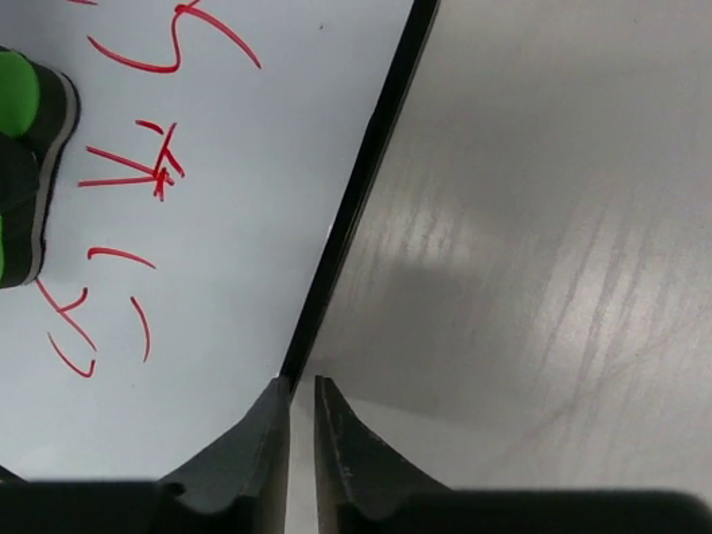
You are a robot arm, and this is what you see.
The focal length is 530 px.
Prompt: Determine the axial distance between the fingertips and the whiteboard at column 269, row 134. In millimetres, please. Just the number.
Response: 55

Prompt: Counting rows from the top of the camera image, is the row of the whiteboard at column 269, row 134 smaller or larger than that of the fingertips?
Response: smaller

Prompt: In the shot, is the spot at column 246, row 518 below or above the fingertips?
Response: below

